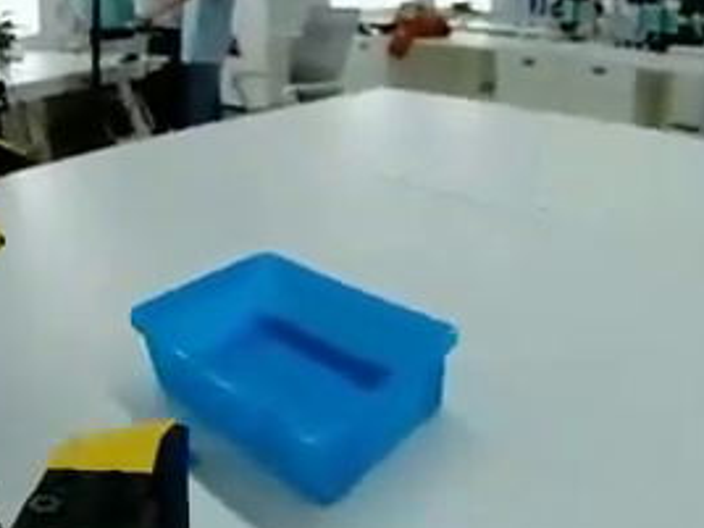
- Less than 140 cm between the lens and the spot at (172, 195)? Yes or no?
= Yes
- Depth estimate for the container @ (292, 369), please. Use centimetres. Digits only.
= 35.7
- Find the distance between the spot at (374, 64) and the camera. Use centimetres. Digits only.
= 306.5
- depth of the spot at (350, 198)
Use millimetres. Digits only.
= 649
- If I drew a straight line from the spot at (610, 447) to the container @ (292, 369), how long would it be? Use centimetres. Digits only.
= 19.9
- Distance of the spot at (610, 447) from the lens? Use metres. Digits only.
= 0.278
